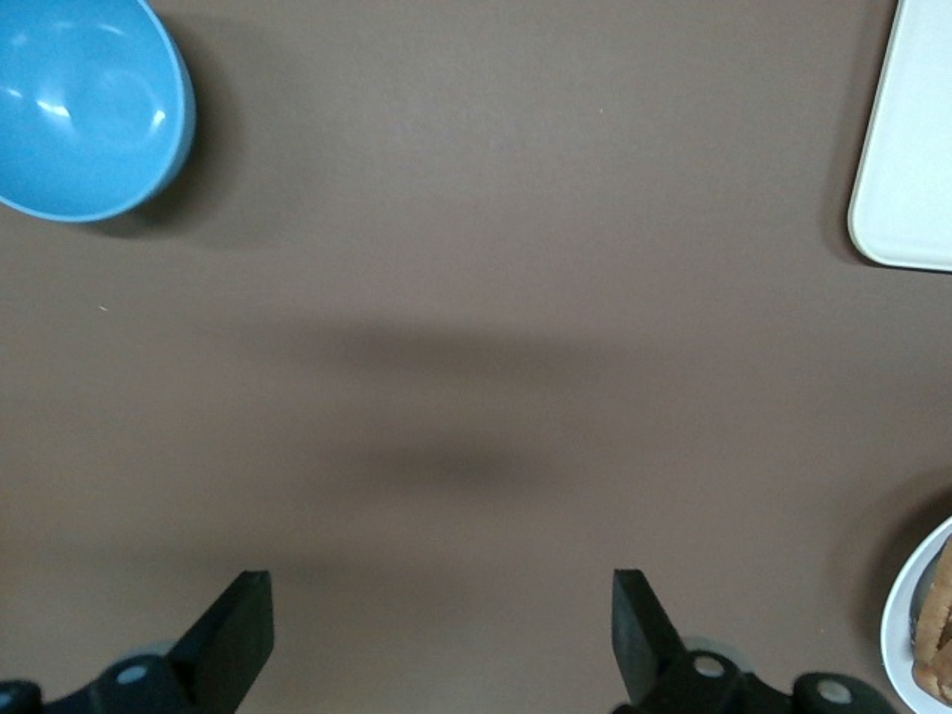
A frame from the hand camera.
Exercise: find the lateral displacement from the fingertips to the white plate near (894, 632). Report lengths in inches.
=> right by 12.3 inches
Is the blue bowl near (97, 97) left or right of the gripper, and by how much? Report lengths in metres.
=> left by 0.214 metres
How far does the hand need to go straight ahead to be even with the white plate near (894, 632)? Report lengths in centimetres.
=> 24.1 centimetres
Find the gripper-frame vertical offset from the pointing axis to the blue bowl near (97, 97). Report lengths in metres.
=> up by 0.202 metres
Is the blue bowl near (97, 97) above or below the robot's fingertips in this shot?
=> above
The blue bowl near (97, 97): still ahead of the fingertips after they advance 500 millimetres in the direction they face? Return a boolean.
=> false
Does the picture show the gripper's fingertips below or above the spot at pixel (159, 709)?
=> above
